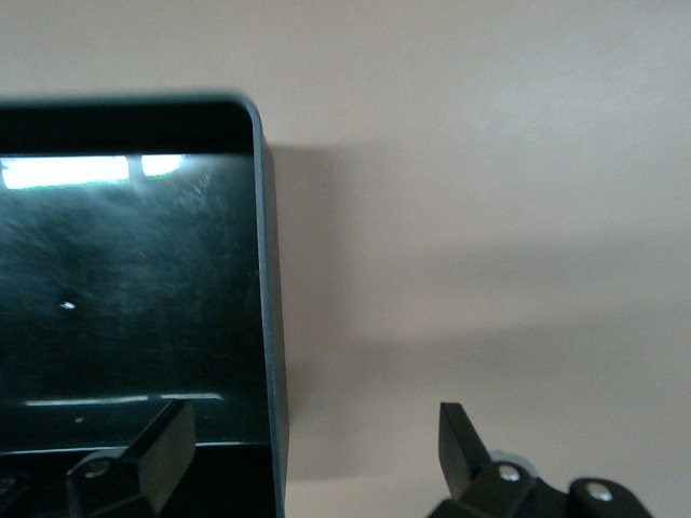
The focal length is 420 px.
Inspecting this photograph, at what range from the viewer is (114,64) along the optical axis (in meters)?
0.279

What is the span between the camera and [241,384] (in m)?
0.312

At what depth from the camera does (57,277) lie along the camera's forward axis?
11.71 inches

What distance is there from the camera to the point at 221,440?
1.044 feet

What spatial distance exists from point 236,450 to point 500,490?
0.864 ft

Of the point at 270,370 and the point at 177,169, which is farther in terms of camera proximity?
the point at 177,169

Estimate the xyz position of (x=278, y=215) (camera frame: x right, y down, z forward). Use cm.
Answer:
(-5.0, -3.2, 29.6)

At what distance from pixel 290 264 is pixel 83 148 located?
0.162 metres

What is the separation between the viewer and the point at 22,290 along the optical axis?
0.298 metres

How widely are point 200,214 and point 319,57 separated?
0.135m

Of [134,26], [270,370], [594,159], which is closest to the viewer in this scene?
[270,370]

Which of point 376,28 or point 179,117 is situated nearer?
point 179,117

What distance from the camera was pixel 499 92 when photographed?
28.8 cm

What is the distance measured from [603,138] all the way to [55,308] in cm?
41.2

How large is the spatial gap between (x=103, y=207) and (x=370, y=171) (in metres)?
0.190

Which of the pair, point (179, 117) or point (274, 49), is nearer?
point (179, 117)

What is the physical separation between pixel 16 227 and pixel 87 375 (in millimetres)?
117

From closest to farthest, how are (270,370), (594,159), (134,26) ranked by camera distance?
1. (270,370)
2. (134,26)
3. (594,159)

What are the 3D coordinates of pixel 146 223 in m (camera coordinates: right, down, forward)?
(-0.143, -0.026, 0.294)

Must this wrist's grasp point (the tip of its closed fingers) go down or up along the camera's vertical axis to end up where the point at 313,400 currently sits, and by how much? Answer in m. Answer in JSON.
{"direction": "down", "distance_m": 0.047}

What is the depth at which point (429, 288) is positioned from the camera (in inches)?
12.07

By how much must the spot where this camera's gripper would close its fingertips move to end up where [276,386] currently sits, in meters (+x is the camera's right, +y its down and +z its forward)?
(-0.027, 0.008, 0.059)

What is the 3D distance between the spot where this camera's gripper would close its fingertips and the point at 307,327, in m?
0.146

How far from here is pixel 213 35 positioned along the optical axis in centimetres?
27.8

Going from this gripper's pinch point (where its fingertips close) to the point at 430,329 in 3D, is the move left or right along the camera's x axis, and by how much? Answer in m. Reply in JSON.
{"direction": "right", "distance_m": 0.072}

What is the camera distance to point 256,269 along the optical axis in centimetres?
30.1

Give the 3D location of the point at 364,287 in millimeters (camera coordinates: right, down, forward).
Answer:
(12, 20, 305)
